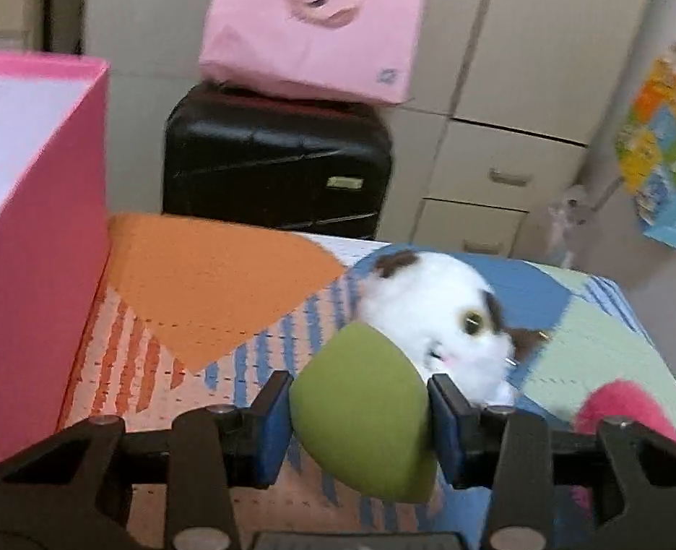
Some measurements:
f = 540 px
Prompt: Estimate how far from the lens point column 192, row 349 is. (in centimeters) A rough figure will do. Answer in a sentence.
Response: Point column 192, row 349 sits 25 centimeters from the camera.

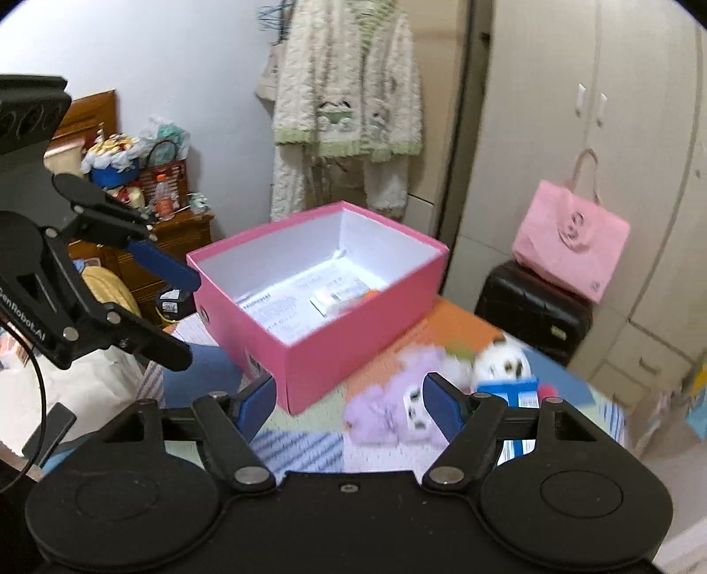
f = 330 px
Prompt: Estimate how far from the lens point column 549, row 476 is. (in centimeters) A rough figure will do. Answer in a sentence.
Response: Point column 549, row 476 sits 5 centimeters from the camera.

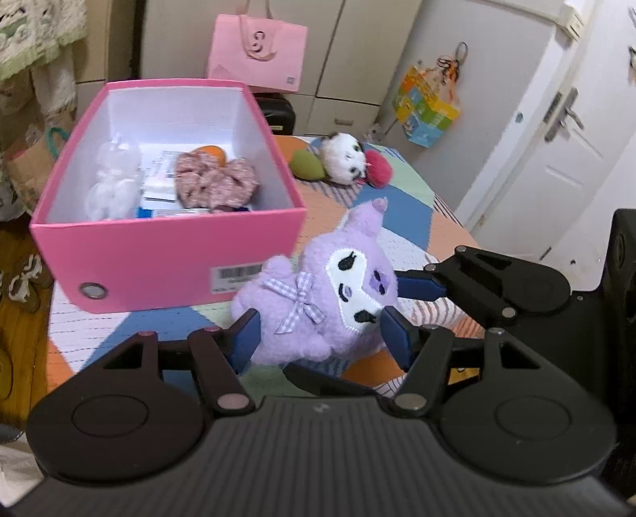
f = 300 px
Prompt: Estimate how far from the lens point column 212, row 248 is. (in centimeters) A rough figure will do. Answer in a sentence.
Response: Point column 212, row 248 sits 21 centimeters from the camera.

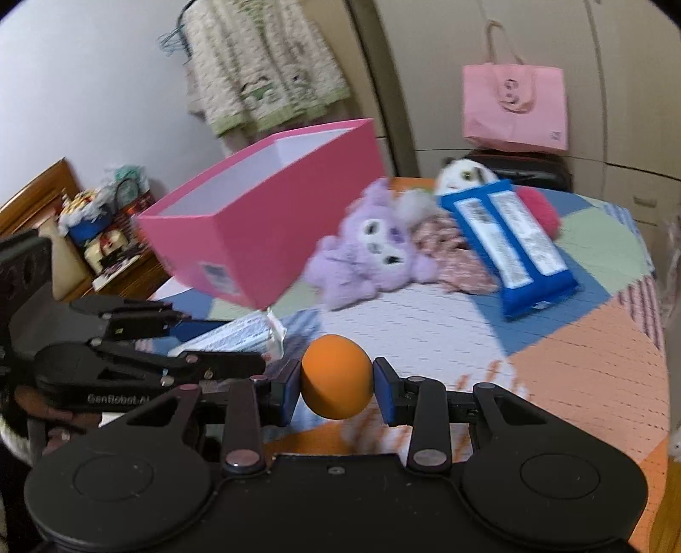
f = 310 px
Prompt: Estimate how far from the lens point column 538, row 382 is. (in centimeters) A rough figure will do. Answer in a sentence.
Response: Point column 538, row 382 sits 17 centimeters from the camera.

